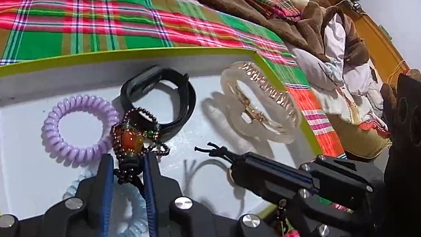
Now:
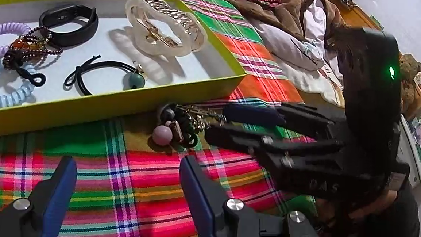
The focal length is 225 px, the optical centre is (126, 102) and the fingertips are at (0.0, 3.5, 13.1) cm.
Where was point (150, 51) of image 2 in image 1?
[246, 132]
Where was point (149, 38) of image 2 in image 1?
[244, 115]
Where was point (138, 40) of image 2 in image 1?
[234, 117]
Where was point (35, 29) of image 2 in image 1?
[126, 115]
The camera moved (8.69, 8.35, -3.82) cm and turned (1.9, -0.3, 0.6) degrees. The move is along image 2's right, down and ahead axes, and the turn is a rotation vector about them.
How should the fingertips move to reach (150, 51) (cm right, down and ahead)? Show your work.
In image 1: (246, 132)
Lens distortion: too large to triangulate
Depth by eye ≈ 22.2 cm
Right of the camera = (x − centre x) × depth / focal length = (150 − 126) × 22.2 / 225 = 2.4 cm
Down from the camera = (y − centre y) × depth / focal length = (51 − 102) × 22.2 / 225 = -5.0 cm
Offset = (right, down, depth) − fingertips = (2.4, -5.0, 22.2) − (0.0, 3.5, 13.1) = (2.4, -8.5, 9.1) cm
Is that point where the fingertips would close? no
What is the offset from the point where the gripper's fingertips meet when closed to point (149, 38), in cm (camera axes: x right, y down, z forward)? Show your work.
In image 1: (244, 115)
Lens distortion: too large to triangulate
Depth by eye ≈ 22.8 cm
Right of the camera ≈ 2.4 cm
Down from the camera ≈ -6.7 cm
Offset = (right, down, depth) − fingertips = (2.4, -6.7, 22.8) − (0.0, 3.5, 13.1) = (2.4, -10.2, 9.7) cm
Is that point where the fingertips would close? no
